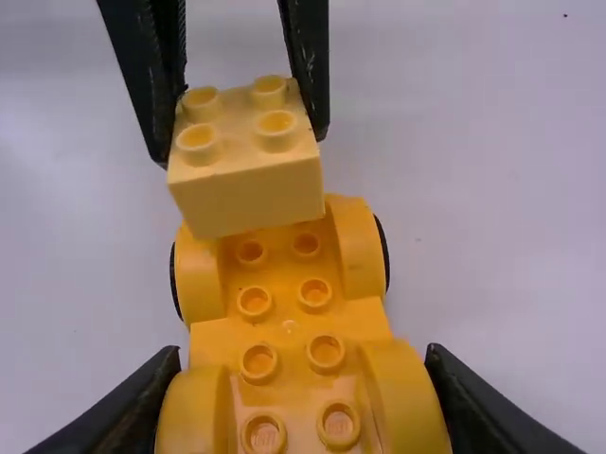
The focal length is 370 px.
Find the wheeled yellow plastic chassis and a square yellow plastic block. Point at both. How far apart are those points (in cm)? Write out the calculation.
Wheeled yellow plastic chassis: at (287, 316), depth ≈ 9.5 cm
Square yellow plastic block: at (252, 193), depth ≈ 8.2 cm
Offset in the image plane ≈ 3.1 cm
Depth offset = 9.5 − 8.2 = 1.3 cm
Straight-line distance = √(offset in the image plane² + depth offset²) = √(3.1² + 1.3²) = 3.4 cm
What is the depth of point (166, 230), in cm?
14.7
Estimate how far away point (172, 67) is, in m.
0.101
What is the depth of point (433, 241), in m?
0.138
